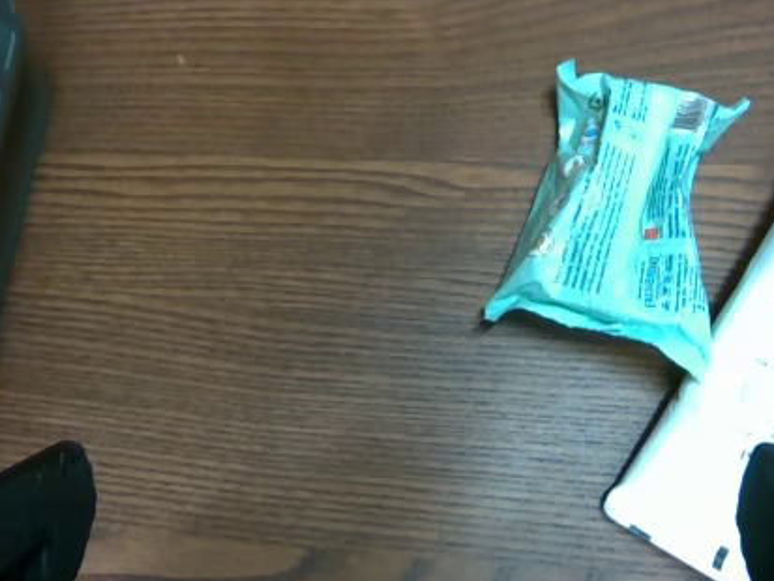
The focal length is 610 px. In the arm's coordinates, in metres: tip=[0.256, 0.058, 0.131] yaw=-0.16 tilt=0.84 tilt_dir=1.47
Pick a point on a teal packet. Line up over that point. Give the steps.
Teal packet: at (602, 272)
Where the gripper would land: (428, 494)
Gap right in the image ~ 0.065 m
Gap up in the image ~ 0.074 m
Image right, in the arm's axes = (cos(yaw), sin(yaw)) = (cos(-0.16), sin(-0.16)) = (0.987, -0.159)
Image up, in the arm's axes = (-sin(yaw), cos(yaw)) = (0.159, 0.987)
Move = gap right * image right + gap up * image up = 0.065 * (0.987, -0.159) + 0.074 * (0.159, 0.987) = (0.076, 0.063) m
Goal = tip + move = (0.256, 0.058) + (0.076, 0.063) = (0.332, 0.121) m
Distance to move = sqrt(0.076**2 + 0.063**2) = 0.099 m
Lined up already (within 0.02 m)? 0.099 >= 0.02, so no
